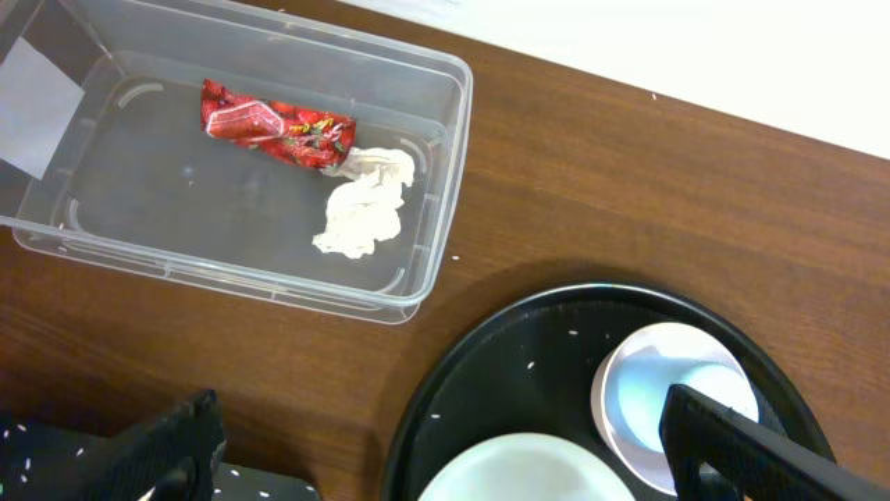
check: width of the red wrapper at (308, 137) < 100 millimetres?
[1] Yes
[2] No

[1] Yes

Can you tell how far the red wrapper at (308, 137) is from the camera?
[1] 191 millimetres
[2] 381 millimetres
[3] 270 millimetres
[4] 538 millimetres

[2] 381 millimetres

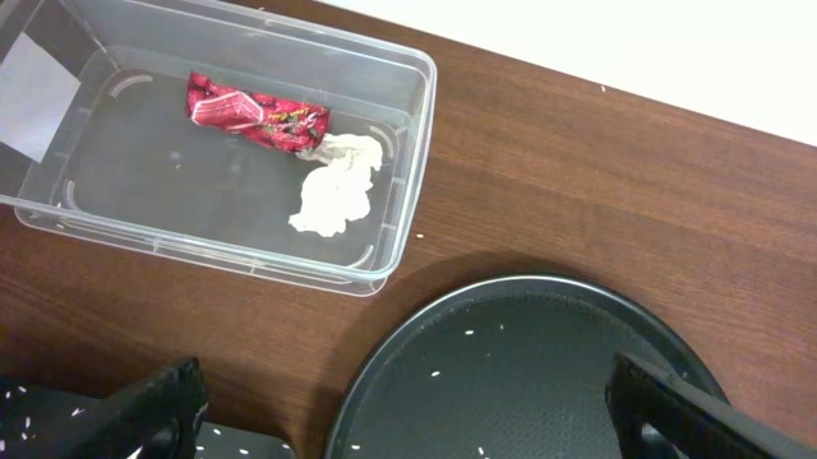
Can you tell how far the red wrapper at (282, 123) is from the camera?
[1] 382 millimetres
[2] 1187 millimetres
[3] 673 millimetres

[1] 382 millimetres

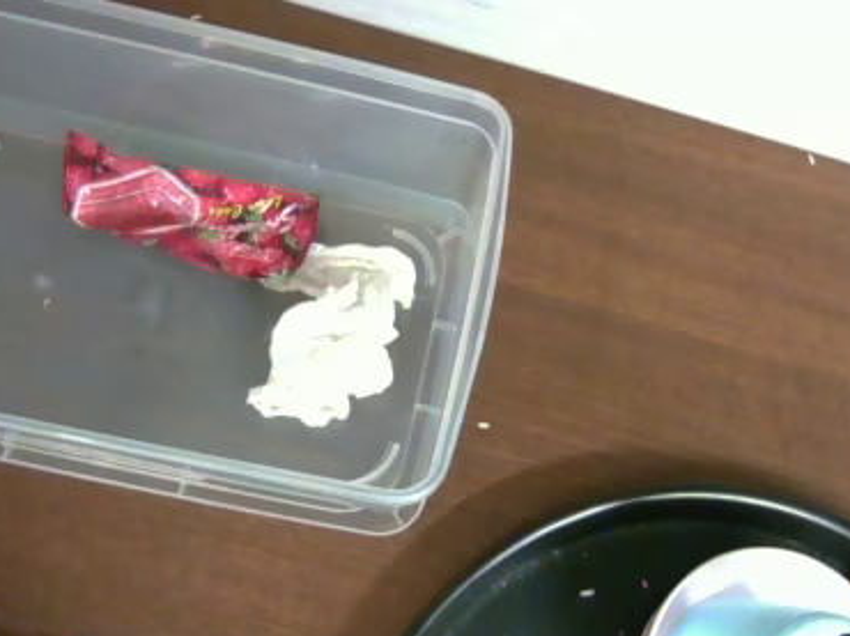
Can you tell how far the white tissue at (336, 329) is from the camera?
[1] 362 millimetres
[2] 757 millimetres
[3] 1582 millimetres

[1] 362 millimetres

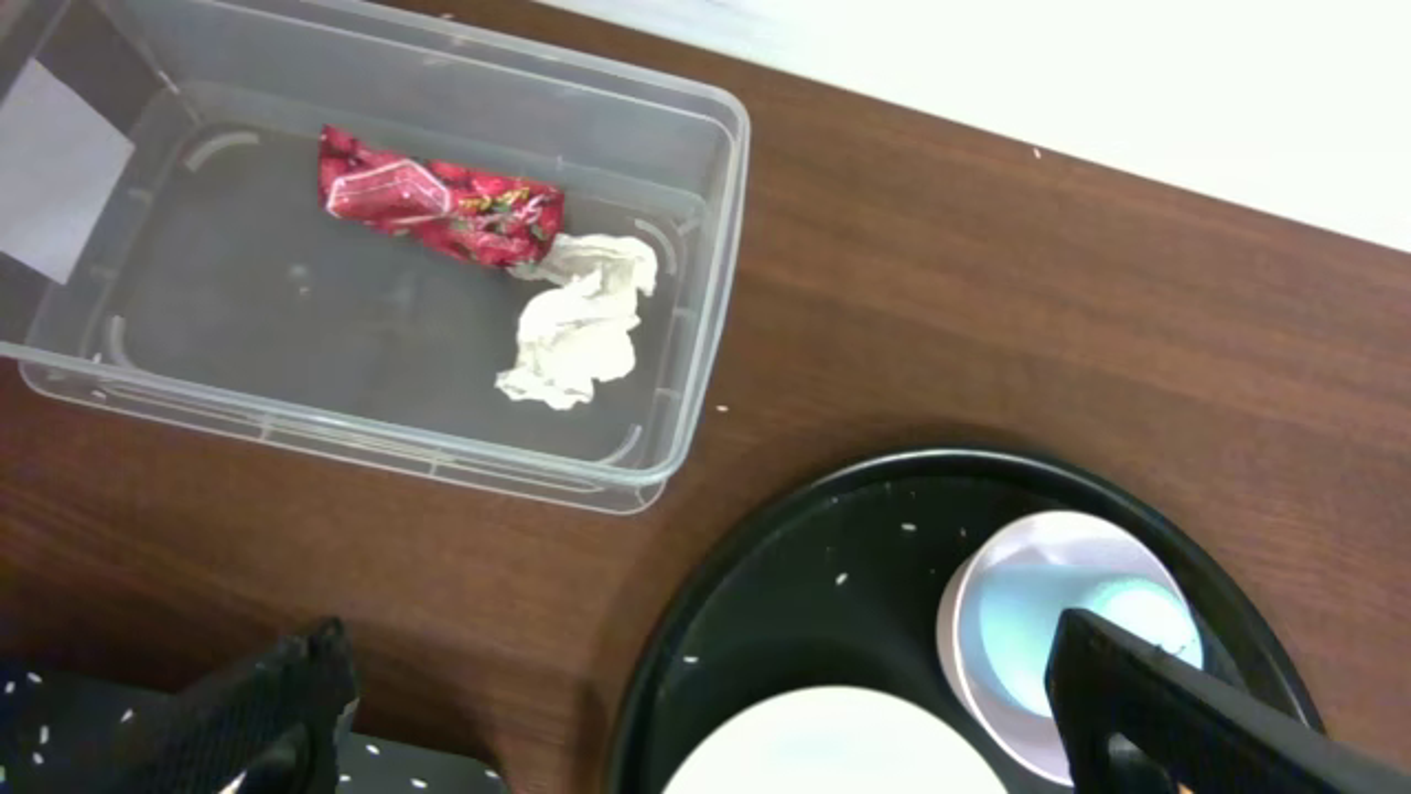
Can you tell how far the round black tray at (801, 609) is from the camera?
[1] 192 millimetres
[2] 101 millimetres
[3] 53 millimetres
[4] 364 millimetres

[4] 364 millimetres

